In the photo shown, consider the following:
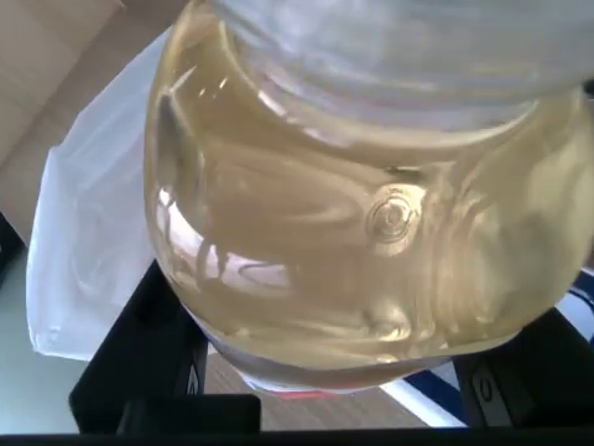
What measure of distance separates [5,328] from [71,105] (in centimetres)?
143.6

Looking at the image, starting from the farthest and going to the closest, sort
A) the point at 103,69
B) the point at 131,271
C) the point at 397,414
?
the point at 103,69 > the point at 131,271 > the point at 397,414

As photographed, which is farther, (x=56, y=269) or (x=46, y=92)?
(x=46, y=92)

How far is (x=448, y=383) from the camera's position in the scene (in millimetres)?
208

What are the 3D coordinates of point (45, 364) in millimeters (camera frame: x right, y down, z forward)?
(-902, 508, 1409)

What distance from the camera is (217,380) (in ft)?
1.037

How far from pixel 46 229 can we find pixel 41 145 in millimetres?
367

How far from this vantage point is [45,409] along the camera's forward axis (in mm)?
1335

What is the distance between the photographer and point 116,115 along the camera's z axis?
26.9 cm

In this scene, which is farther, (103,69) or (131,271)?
(103,69)

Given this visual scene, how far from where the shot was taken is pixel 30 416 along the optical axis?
52.63 inches

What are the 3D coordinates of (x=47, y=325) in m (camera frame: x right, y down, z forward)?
(-0.160, 0.065, 0.252)

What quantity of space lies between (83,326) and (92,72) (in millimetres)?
439

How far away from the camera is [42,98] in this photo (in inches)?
22.34

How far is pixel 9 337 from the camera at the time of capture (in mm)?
1531

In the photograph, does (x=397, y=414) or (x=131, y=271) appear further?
(x=131, y=271)

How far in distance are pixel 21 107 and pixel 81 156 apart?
0.398 m

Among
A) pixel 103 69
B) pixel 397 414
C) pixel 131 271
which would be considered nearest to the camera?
pixel 397 414

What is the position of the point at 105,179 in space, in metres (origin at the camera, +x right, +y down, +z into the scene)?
(-0.136, -0.031, 0.282)

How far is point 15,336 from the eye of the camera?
5.007 feet

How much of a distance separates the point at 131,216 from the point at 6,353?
1.604 metres

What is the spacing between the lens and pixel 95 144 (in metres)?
0.267

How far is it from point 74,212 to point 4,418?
155.7 cm
